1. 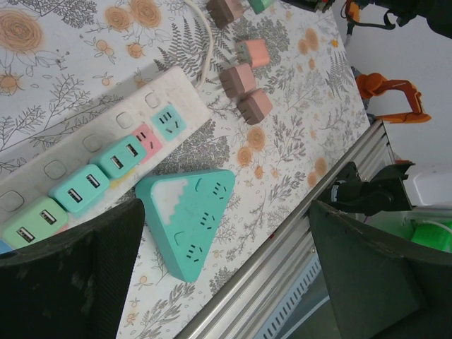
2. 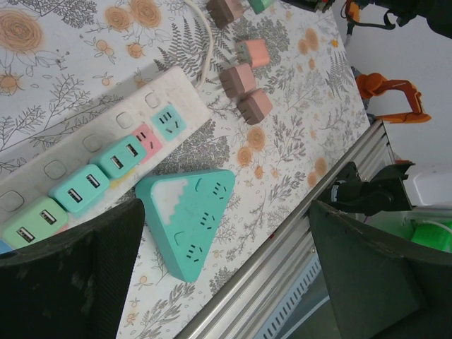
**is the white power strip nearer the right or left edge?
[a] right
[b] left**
b

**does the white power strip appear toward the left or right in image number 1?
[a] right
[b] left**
b

